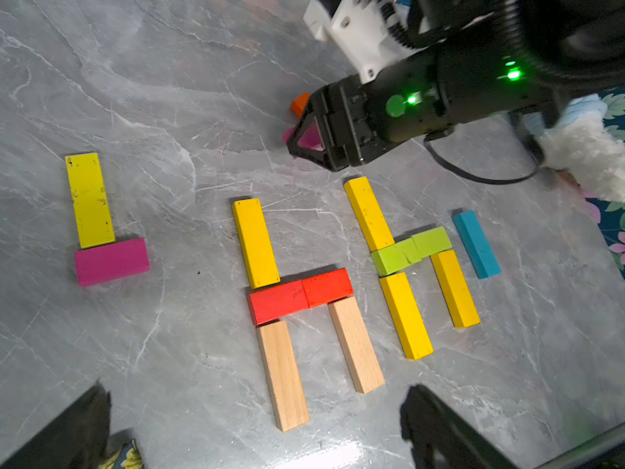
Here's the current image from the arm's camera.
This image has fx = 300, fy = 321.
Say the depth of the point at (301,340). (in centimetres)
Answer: The estimated depth of the point at (301,340) from the camera is 32.7cm.
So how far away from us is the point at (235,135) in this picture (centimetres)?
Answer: In this image, the depth of the point at (235,135) is roughly 36.3cm.
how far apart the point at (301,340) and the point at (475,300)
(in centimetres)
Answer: A straight line from the point at (301,340) to the point at (475,300) would be 26.4cm long.
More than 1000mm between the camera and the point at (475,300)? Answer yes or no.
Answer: no
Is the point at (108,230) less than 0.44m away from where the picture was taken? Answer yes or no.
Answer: yes
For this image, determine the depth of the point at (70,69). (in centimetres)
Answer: In camera coordinates, the point at (70,69) has a depth of 29.5cm.
